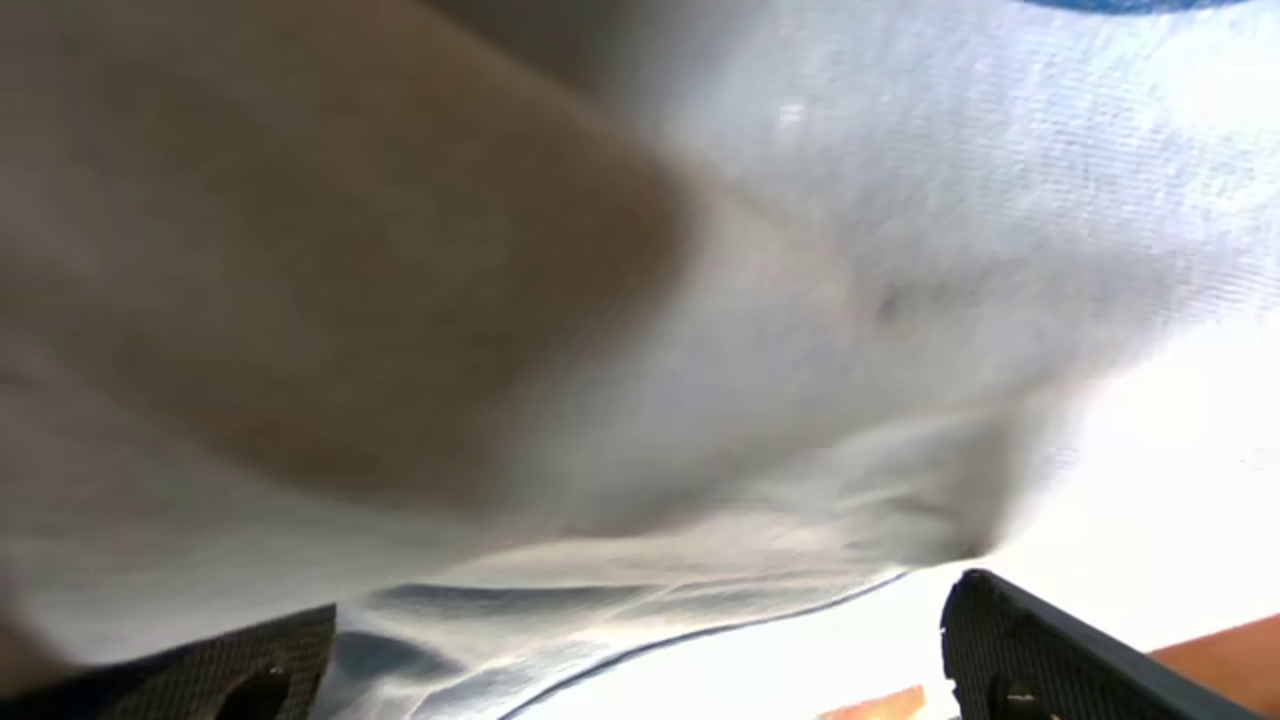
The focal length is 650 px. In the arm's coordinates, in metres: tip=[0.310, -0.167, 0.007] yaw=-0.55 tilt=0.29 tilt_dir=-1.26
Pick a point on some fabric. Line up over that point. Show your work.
Fabric: pixel (575, 317)
Spot straight below the gripper: (626, 548)
Offset right in the picture ≈ -0.005 m
Offset up in the picture ≈ 0.045 m
Picture right, in the arm's axes = (cos(yaw), sin(yaw)) = (cos(-0.55), sin(-0.55)) = (0.853, -0.523)
Picture up, in the arm's axes = (-sin(yaw), cos(yaw)) = (0.523, 0.853)
Move = offset right * picture right + offset up * picture up = -0.005 * (0.853, -0.523) + 0.045 * (0.523, 0.853) = (0.019, 0.041) m
New position = tip + move = (0.310, -0.167) + (0.019, 0.041) = (0.329, -0.126) m
Distance to move = sqrt(0.019^2 + 0.041^2) = 0.045 m
Lined up before the move (within 0.02 m)? 0.045 >= 0.02, so no
